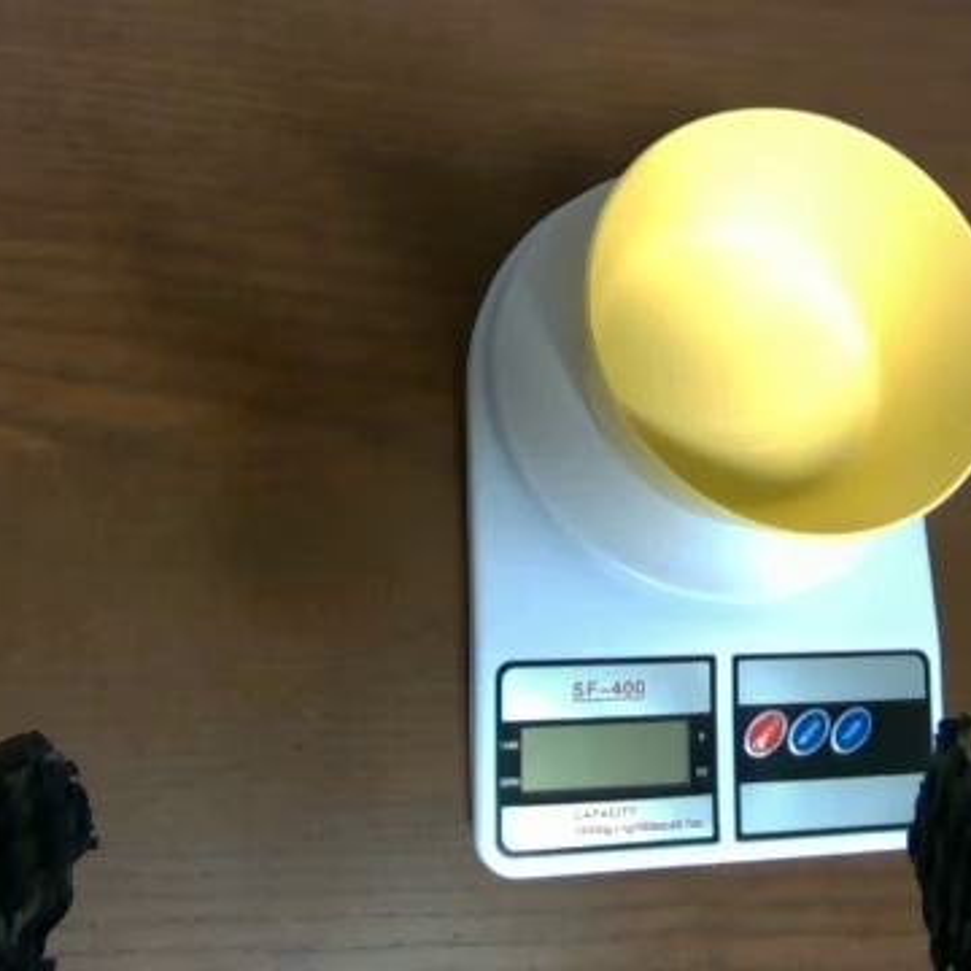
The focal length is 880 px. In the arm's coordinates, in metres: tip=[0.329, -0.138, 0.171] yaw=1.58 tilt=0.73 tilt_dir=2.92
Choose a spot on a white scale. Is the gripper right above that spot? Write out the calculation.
White scale: pixel (708, 651)
Spot straight below the gripper: (378, 742)
Offset right in the picture ≈ 0.096 m
Offset up in the picture ≈ 0.028 m
Picture right, in the arm's axes = (cos(yaw), sin(yaw)) = (cos(1.58), sin(1.58)) = (-0.009, 1.000)
Picture up, in the arm's axes = (-sin(yaw), cos(yaw)) = (-1.000, -0.009)
Move = offset right × picture right + offset up × picture up = 0.096 × (-0.009, 1.000) + 0.028 × (-1.000, -0.009) = (-0.029, 0.096) m
Goal = tip + move = (0.329, -0.138) + (-0.029, 0.096) = (0.300, -0.042) m
Distance to move = √((-0.029)² + 0.096²) = 0.100 m
Lined up (within 0.02 m)? 0.100 ≥ 0.02, so no
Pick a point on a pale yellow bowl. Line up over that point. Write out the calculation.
Pale yellow bowl: pixel (799, 314)
Spot straight below the gripper: (378, 742)
Offset right in the picture ≈ 0.120 m
Offset up in the picture ≈ 0.130 m
Picture right, in the arm's axes = (cos(yaw), sin(yaw)) = (cos(1.58), sin(1.58)) = (-0.009, 1.000)
Picture up, in the arm's axes = (-sin(yaw), cos(yaw)) = (-1.000, -0.009)
Move = offset right × picture right + offset up × picture up = 0.120 × (-0.009, 1.000) + 0.130 × (-1.000, -0.009) = (-0.131, 0.119) m
Goal = tip + move = (0.329, -0.138) + (-0.131, 0.119) = (0.198, -0.019) m
Distance to move = √((-0.131)² + 0.119²) = 0.177 m
Already lined up (within 0.02 m)? 0.177 ≥ 0.02, so no
